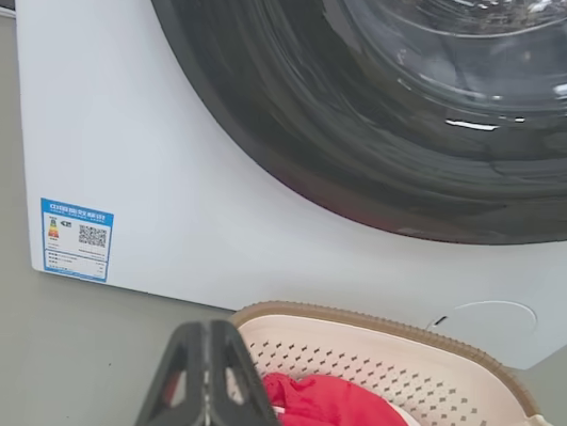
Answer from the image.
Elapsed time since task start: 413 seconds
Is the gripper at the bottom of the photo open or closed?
The gripper appears to be closed.

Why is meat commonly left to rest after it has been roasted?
Resting allows the meat to retain more of its juices when it is carved.

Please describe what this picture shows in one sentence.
The picture shows the lower front of a white washing machine, with a pale basket holding red fabric on the grey floor before it and a dark gripper in the foreground.

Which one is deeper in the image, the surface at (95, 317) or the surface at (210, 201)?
the surface at (95, 317)

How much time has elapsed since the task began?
A total of 413 seconds has elapsed since the task began.

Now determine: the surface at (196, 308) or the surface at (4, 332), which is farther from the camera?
the surface at (196, 308)

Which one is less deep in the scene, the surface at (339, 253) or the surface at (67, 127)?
the surface at (67, 127)

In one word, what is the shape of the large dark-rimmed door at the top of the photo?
Round

